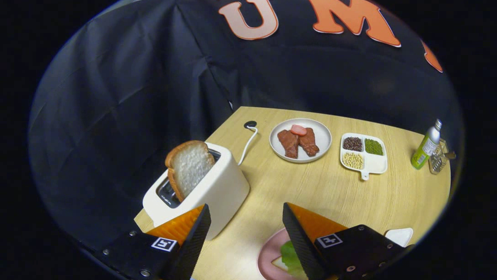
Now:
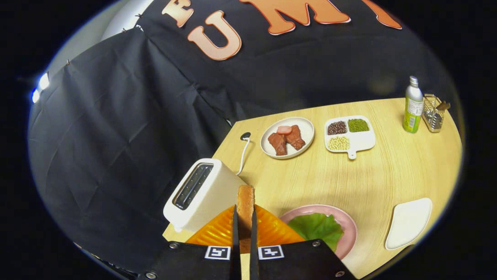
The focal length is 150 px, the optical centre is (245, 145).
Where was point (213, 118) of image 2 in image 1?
[215, 95]
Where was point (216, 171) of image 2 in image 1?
[224, 162]
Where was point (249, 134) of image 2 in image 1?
[255, 123]
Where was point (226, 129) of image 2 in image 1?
[226, 111]
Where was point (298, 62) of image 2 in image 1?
[331, 65]
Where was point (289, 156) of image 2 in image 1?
[301, 160]
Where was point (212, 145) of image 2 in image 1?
[207, 123]
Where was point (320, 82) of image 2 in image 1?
[343, 91]
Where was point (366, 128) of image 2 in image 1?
[381, 152]
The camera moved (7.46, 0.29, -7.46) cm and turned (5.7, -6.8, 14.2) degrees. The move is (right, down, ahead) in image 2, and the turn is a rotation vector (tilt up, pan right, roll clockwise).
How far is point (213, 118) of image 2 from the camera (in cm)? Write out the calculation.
In image 1: (215, 95)
Lens distortion: too large to triangulate
Depth by eye ≈ 105.1 cm
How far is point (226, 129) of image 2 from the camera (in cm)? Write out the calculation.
In image 1: (226, 111)
Lens distortion: too large to triangulate
Depth by eye ≈ 112.1 cm
